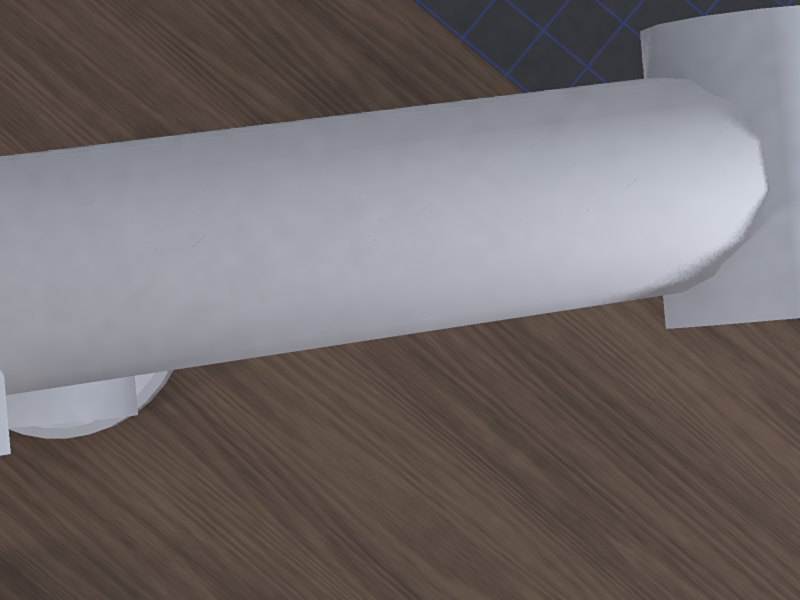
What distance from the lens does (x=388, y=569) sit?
1266 millimetres

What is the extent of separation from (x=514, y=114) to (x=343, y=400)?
45.9 cm

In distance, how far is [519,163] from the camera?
0.81 metres

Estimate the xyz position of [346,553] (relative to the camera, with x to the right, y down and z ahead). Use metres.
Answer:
(-0.021, 0.098, 1.266)

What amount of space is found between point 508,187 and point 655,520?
1.577 ft

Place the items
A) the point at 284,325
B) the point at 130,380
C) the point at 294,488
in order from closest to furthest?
1. the point at 284,325
2. the point at 130,380
3. the point at 294,488

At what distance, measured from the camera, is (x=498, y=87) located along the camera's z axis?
4.161 ft

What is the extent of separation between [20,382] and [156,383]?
46.6 cm

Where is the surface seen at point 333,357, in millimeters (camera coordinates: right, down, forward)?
(-26, 22, 1267)

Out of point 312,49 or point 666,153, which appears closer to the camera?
point 666,153

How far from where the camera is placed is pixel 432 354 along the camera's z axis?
1.27m

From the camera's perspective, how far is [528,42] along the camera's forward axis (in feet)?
6.20

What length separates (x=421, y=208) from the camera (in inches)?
31.30

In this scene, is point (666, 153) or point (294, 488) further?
point (294, 488)

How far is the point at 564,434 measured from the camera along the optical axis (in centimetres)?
126.7

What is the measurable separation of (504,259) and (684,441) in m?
0.47

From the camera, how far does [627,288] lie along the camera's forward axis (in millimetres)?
833

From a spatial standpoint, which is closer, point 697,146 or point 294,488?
point 697,146

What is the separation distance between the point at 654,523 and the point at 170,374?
196 mm

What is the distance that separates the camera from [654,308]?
126.7cm

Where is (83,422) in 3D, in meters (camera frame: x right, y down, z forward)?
(-0.119, 0.046, 1.232)

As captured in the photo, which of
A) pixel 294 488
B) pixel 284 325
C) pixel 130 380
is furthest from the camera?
pixel 294 488
